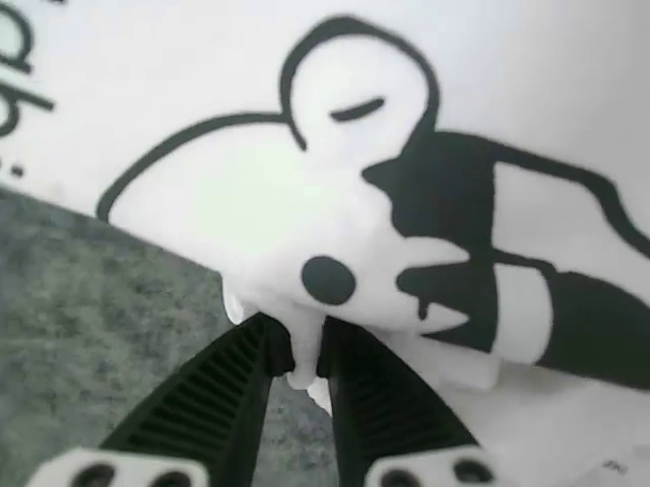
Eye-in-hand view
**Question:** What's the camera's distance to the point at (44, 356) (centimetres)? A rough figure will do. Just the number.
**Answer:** 13

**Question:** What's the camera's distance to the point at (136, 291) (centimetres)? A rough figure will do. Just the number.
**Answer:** 13

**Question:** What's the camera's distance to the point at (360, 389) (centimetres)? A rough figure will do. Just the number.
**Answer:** 10

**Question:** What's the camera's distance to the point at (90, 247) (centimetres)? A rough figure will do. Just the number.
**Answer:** 12

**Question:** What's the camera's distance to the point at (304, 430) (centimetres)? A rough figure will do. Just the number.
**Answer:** 15

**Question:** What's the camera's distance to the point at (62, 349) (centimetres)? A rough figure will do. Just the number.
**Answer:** 13

